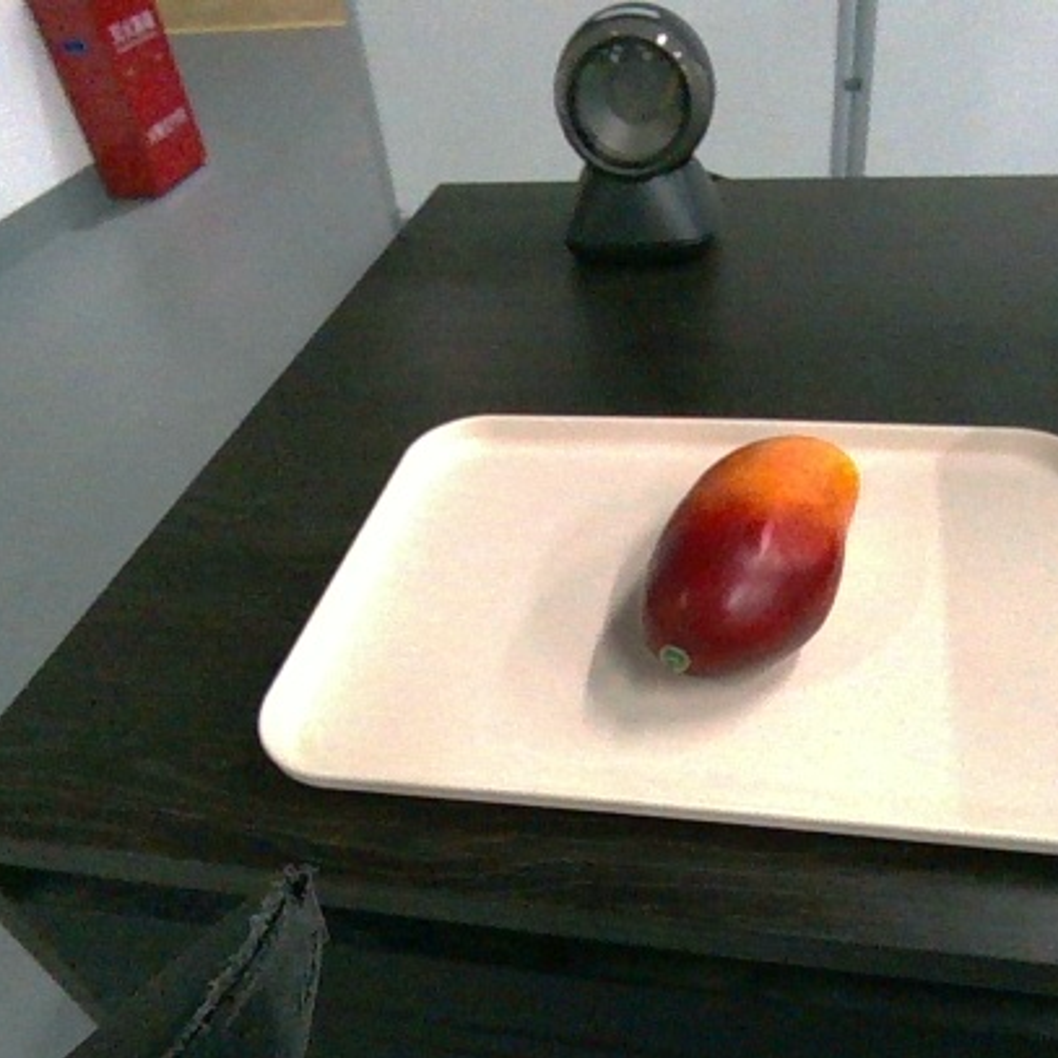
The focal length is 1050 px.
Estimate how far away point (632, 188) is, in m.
0.631
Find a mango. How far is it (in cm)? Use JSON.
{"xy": [752, 547], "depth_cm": 34.6}
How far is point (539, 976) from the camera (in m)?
0.342
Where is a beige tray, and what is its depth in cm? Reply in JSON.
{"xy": [976, 700], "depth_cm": 35.9}
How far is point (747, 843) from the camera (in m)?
0.325
